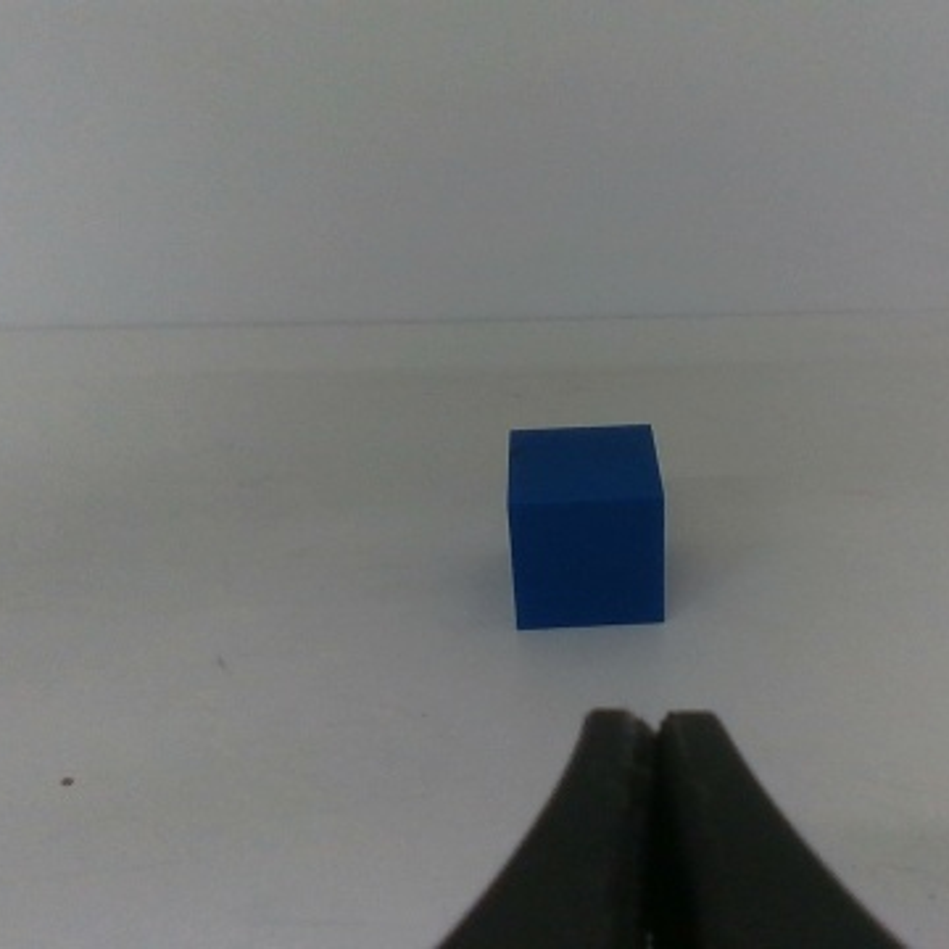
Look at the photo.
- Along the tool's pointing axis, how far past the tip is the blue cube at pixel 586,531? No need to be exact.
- 254 millimetres
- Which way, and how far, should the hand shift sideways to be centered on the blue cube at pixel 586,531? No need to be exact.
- Left 7 millimetres
